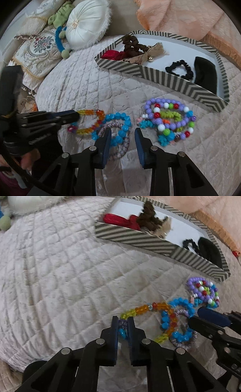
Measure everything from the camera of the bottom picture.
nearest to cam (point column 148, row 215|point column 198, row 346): point column 198, row 346
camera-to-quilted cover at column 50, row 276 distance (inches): 5.9
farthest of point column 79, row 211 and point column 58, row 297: point column 79, row 211
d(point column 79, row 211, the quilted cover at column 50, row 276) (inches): 8.7
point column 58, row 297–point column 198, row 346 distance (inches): 8.8
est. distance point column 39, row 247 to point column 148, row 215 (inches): 9.0
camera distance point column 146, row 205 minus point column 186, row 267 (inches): -1.6
